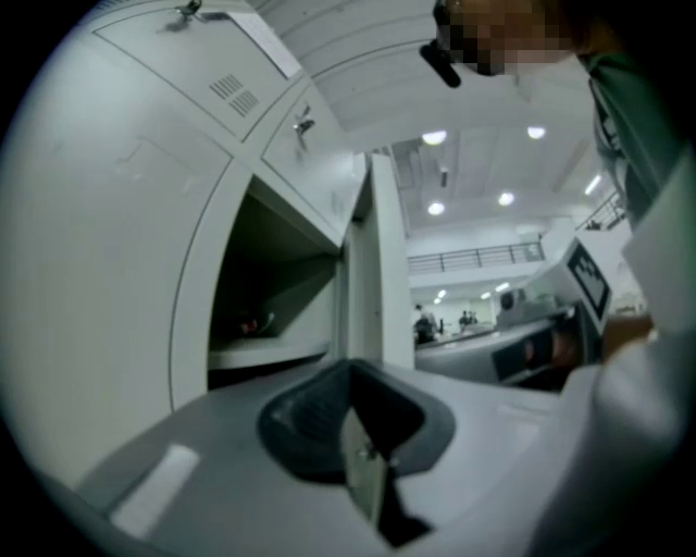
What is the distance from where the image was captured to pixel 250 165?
150mm

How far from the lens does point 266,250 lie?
0.401m

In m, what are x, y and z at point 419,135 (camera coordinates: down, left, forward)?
(-1.342, -0.646, 1.175)

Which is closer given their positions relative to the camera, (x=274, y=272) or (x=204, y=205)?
(x=204, y=205)

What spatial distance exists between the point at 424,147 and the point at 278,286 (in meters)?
4.966

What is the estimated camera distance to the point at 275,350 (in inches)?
9.02

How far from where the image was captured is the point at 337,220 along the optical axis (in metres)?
0.347

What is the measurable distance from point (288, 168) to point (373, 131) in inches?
62.29

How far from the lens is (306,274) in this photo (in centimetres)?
44.3

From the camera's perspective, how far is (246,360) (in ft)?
0.584

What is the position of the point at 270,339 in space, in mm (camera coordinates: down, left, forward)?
(145, 188, 351)

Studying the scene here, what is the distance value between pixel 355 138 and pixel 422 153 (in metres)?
3.532

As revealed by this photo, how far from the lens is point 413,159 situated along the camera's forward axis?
3.721 metres

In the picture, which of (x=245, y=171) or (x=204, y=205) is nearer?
(x=204, y=205)

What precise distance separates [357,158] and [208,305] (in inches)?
74.64

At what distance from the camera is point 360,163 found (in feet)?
4.783

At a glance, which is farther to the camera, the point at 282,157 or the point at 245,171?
the point at 282,157

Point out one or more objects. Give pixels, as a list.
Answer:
- balcony railing (474, 258)
